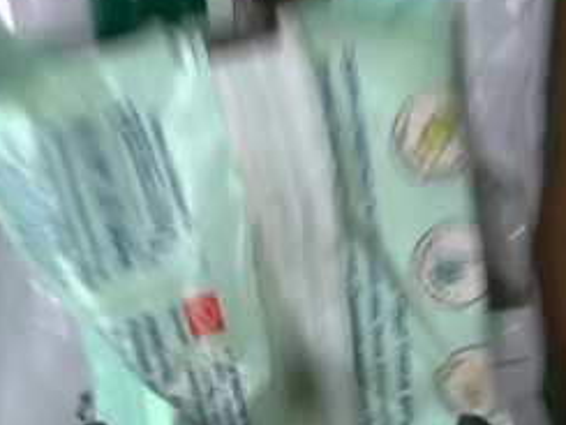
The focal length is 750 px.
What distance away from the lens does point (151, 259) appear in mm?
123

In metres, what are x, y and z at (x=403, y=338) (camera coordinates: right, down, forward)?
(0.020, 0.021, 0.128)

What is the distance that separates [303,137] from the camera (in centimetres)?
12.1

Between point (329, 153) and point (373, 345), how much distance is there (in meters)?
0.033

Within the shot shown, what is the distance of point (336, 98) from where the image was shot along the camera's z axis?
12.0cm

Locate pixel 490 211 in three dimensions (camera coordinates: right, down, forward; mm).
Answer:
(38, 0, 138)

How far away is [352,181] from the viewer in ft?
0.402

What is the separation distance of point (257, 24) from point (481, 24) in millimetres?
40

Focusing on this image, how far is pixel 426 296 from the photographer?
0.127m

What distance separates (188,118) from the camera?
120 millimetres

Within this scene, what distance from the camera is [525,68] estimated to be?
0.444ft

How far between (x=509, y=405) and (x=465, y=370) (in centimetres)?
1.9

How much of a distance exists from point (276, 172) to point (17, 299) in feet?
0.216

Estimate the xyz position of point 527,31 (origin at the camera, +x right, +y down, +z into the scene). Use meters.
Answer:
(0.044, -0.033, 0.135)

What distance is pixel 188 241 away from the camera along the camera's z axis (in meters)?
0.122

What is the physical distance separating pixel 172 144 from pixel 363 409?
0.055m

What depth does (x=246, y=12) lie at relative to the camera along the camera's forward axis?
0.134m
